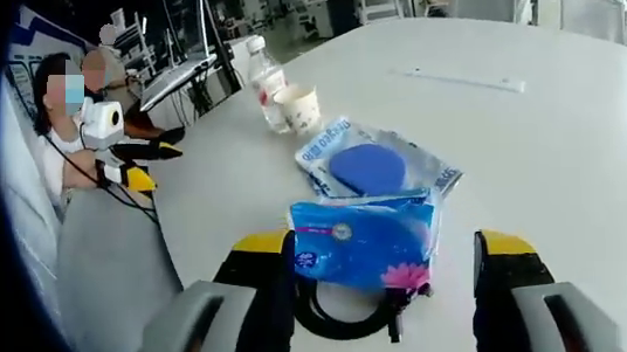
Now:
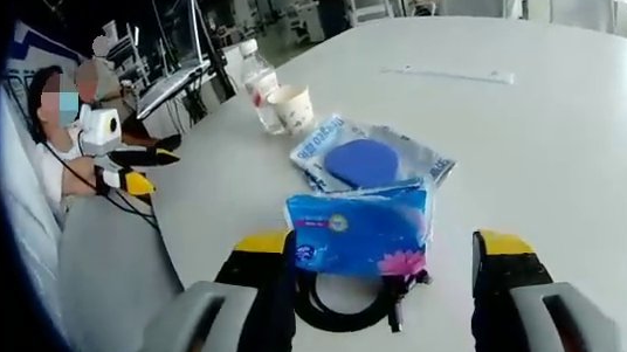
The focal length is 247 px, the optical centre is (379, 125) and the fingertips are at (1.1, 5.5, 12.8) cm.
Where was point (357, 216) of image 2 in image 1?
[362, 226]
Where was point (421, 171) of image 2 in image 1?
[428, 181]
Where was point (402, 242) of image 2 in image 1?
[406, 254]
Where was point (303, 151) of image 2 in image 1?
[308, 153]
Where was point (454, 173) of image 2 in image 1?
[461, 183]
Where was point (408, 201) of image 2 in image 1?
[414, 214]
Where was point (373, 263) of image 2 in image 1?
[377, 275]
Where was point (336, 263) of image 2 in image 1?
[338, 273]
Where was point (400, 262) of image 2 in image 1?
[404, 275]
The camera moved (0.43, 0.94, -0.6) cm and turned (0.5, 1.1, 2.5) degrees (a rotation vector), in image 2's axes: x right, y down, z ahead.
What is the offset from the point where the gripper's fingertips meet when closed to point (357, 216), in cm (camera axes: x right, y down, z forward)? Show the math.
Same point in image 1: (362, 226)
Lens distortion: too large to triangulate
Depth: about 20.1 cm
Right of the camera: about -1.9 cm
Down from the camera: about 7.9 cm
From the fingertips = (right, down, depth) - fingertips = (-1.9, 7.9, 20.1) - (1.1, 5.5, 12.8) = (-3.0, 2.4, 7.3) cm
Between the fingers? no
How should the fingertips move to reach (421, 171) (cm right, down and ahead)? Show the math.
Same point in image 1: (428, 181)
Lens distortion: small
Corrected for the turn = (428, 181) rotated by (-0.5, -1.1, -2.5) degrees = (426, 181)
Shift in y = 181 - 171 = 10 px
Pixels from centre = 181 - 125 = 56 px
Depth = (focal length * move down - pixels from centre * move ahead) / shift = (247 * 0.94 - 56 * (-0.6)) / 10 = (232.18 - (-33.6)) / 10 = 265.78 / 10 = 26.6 cm
Right of the camera: about 4.6 cm
Down from the camera: about 5.1 cm
From the fingertips = (right, down, depth) - fingertips = (4.6, 5.1, 26.6) - (1.1, 5.5, 12.8) = (3.5, -0.4, 13.8) cm
Between the fingers? no
